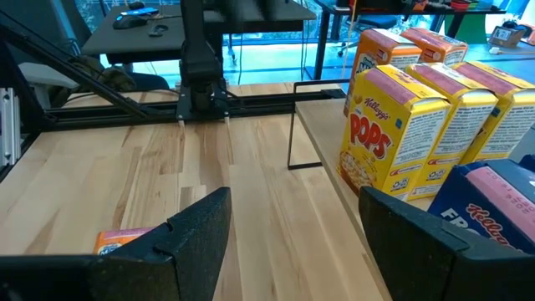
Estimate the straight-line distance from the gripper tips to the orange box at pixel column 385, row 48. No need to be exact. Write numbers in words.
Eleven inches.
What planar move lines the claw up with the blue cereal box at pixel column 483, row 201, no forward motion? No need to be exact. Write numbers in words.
Four inches to the right, one inch down.
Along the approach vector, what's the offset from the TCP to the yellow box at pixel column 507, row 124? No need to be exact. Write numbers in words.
Five inches.
